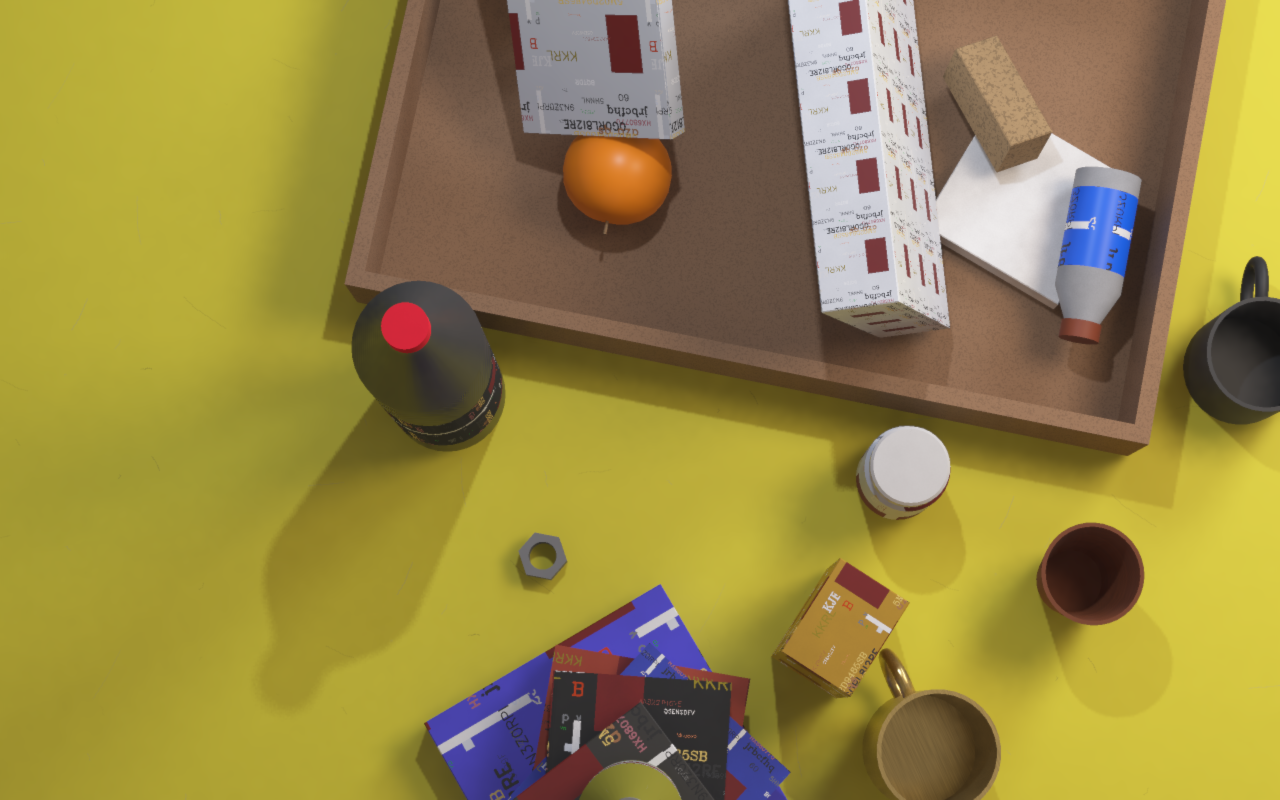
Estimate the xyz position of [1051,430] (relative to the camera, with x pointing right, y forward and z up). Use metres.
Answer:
(0.304, 1.699, -0.023)

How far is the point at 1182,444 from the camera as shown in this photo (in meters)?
1.748

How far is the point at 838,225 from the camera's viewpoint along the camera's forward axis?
156.6 cm

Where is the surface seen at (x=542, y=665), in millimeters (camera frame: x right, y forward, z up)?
(-72, 1691, -195)

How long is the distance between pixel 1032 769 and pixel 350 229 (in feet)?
2.167

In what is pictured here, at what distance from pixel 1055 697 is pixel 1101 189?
1.249 feet

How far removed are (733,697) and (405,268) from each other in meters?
0.415

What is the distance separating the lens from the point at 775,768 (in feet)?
5.370

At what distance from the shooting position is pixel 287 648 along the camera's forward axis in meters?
1.730

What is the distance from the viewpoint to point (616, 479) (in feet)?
5.729

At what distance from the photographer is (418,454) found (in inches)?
68.87

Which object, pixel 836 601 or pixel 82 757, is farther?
pixel 82 757

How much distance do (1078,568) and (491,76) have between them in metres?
0.587

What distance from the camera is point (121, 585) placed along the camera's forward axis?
173.7 centimetres

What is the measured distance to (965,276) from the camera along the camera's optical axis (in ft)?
5.785

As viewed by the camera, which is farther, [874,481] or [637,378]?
[637,378]
